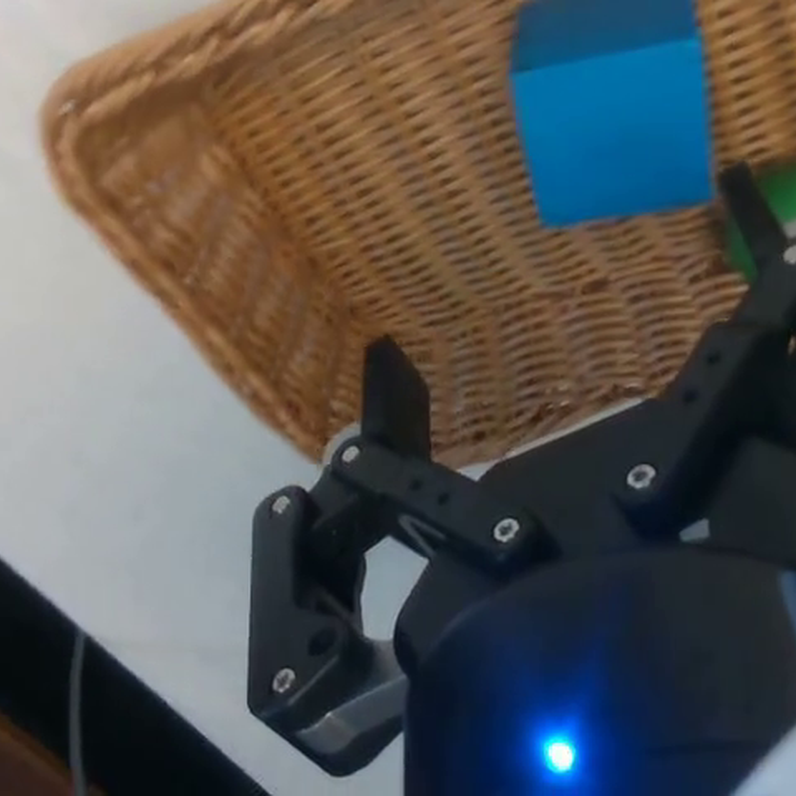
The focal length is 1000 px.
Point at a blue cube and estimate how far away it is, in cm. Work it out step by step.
Location: (607, 78)
Opposite edges: (517, 115), (707, 101)
Size in the image = √((707 − 517)² + (115 − 101)²) = 191 px
Physical size ≈ 5.0 cm
Distance = focal length × physical size ÷ size in the image = 1000 × 5.0 ÷ 191 = 26.2 cm
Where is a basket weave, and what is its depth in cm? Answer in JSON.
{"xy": [300, 169], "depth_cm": 35.4}
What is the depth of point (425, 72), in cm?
32.6
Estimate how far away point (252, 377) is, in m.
0.36
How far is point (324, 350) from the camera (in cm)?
39.2
